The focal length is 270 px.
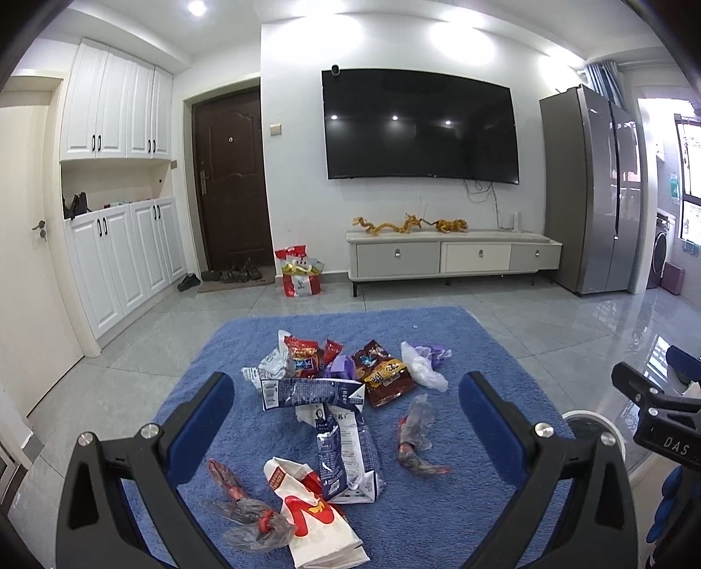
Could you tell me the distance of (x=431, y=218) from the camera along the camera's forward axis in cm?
194.1

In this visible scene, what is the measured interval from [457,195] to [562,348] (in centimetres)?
136.3

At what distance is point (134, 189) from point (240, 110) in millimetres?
1335

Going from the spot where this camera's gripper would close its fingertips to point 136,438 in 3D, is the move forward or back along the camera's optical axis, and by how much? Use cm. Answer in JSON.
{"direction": "back", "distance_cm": 7.6}

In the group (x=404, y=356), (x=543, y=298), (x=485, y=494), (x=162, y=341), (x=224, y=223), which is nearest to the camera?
(x=485, y=494)

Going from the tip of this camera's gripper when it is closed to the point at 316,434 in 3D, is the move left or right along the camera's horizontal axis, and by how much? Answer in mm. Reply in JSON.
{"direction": "left", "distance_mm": 38}

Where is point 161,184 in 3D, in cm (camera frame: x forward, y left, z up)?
(217.8, 195.8, 116.5)

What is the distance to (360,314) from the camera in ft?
1.948

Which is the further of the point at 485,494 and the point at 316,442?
the point at 316,442

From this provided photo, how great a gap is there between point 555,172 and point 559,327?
1.404m

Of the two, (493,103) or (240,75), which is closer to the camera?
(493,103)

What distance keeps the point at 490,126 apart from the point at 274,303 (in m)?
2.183

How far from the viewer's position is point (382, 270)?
1.816 m

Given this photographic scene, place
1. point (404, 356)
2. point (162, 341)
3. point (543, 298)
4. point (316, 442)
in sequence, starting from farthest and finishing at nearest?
point (543, 298)
point (162, 341)
point (404, 356)
point (316, 442)

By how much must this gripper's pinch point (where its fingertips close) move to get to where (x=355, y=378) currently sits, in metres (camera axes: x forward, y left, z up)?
(0.237, -0.013, -0.083)

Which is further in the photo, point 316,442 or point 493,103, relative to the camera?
point 493,103

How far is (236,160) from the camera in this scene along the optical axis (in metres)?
2.351

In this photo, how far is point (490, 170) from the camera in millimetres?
1734

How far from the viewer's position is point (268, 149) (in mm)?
1776

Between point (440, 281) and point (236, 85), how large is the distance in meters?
2.701

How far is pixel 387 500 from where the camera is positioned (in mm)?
213

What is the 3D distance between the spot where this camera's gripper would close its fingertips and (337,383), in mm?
202

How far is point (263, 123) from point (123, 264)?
157.1 cm

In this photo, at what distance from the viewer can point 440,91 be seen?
1.507m

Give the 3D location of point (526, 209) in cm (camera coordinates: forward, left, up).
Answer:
(189.3, -158.1, 74.8)

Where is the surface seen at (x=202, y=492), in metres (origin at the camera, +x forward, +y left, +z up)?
(0.209, 0.163, -0.223)

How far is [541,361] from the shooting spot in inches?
40.01
